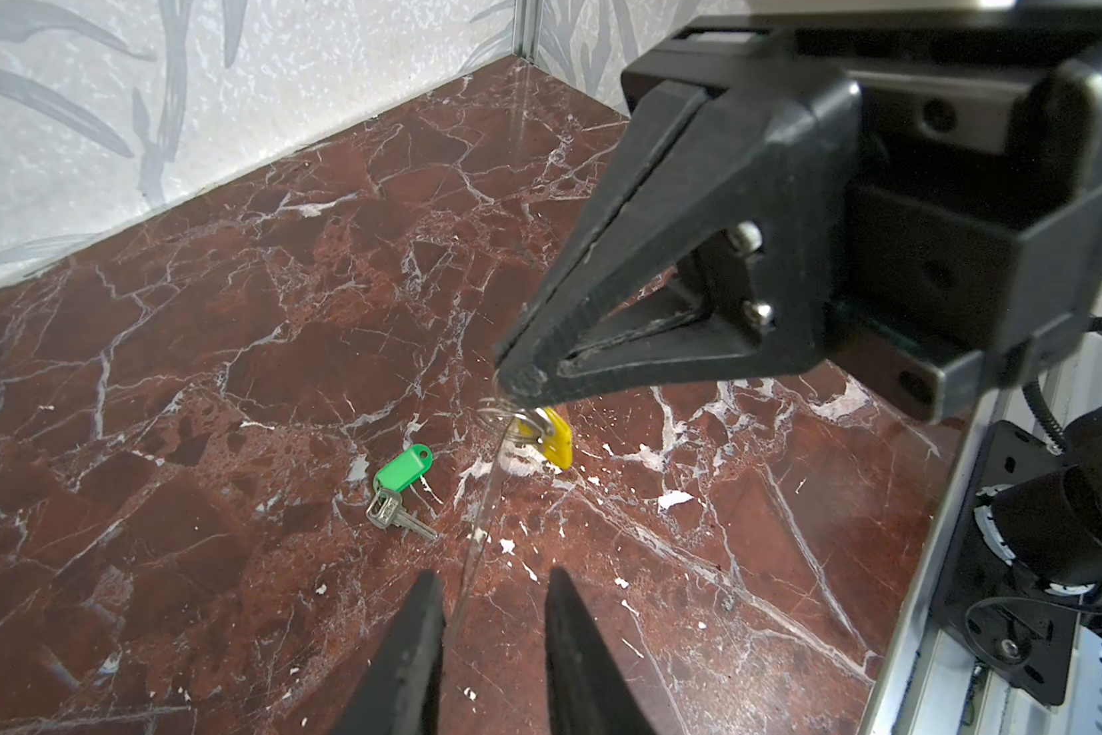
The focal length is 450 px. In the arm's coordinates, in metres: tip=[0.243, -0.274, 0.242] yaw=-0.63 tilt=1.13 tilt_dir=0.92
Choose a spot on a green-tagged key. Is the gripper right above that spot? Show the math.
Green-tagged key: at (413, 463)
Spot straight below the gripper: (473, 673)
Error right in the picture ≈ -0.049 m
Error up in the picture ≈ 0.125 m
Picture right, in the arm's axes = (cos(yaw), sin(yaw)) = (cos(-0.63), sin(-0.63)) = (0.808, -0.589)
Picture up, in the arm's axes = (-sin(yaw), cos(yaw)) = (0.589, 0.808)
Move = error right × picture right + error up × picture up = -0.049 × (0.808, -0.589) + 0.125 × (0.589, 0.808) = (0.034, 0.130) m
Goal = tip + move = (0.243, -0.274) + (0.034, 0.130) = (0.277, -0.144) m
Distance to move = √(0.034² + 0.130²) = 0.134 m
Lined up (within 0.02 m)? 0.134 ≥ 0.02, so no
